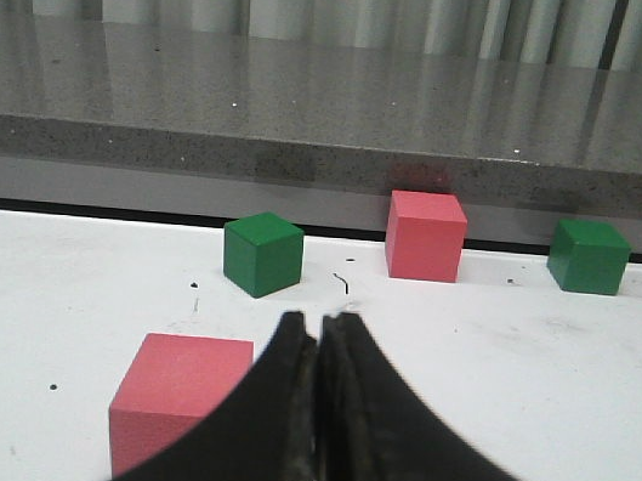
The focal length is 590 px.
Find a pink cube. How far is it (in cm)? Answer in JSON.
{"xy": [426, 236], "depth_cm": 51.0}
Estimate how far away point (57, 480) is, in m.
0.307
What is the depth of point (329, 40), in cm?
117.5
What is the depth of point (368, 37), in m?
1.136
